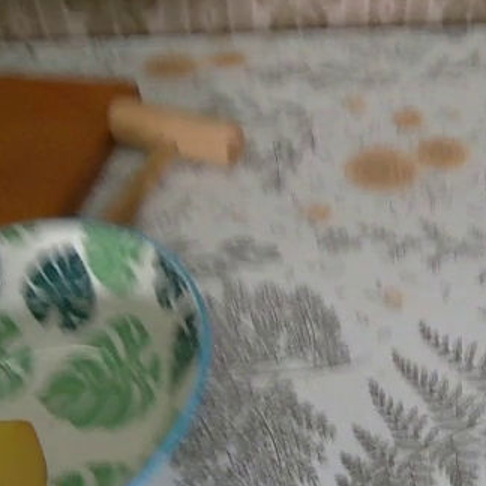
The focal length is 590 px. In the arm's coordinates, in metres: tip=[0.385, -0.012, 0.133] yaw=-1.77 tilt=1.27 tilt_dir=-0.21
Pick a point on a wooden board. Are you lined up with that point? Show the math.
Wooden board: at (30, 138)
Spot straight below the gripper: below the image
Gap right in the image: about -0.160 m
Gap up in the image: about 0.227 m
Image right, in the arm's axes = (cos(yaw), sin(yaw)) = (cos(-1.77), sin(-1.77)) = (-0.198, -0.980)
Image up, in the arm's axes = (-sin(yaw), cos(yaw)) = (0.980, -0.198)
Move = gap right * image right + gap up * image up = -0.160 * (-0.198, -0.980) + 0.227 * (0.980, -0.198) = (0.254, 0.112) m
New position = tip + move = (0.385, -0.012) + (0.254, 0.112) = (0.639, 0.100) m
Length of the move = sqrt(0.254^2 + 0.112^2) = 0.278 m
Lined up (within 0.02 m)? 0.278 >= 0.02, so no
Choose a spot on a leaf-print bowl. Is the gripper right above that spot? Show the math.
Leaf-print bowl: at (68, 326)
Spot straight below the gripper: below the image
Gap right in the image: about -0.102 m
Gap up in the image: about 0.101 m
Image right, in the arm's axes = (cos(yaw), sin(yaw)) = (cos(-1.77), sin(-1.77)) = (-0.198, -0.980)
Image up, in the arm's axes = (-sin(yaw), cos(yaw)) = (0.980, -0.198)
Move = gap right * image right + gap up * image up = -0.102 * (-0.198, -0.980) + 0.101 * (0.980, -0.198) = (0.119, 0.080) m
New position = tip + move = (0.385, -0.012) + (0.119, 0.080) = (0.504, 0.068) m
Length of the move = sqrt(0.119^2 + 0.080^2) = 0.143 m
Lined up (within 0.02 m)? 0.143 >= 0.02, so no
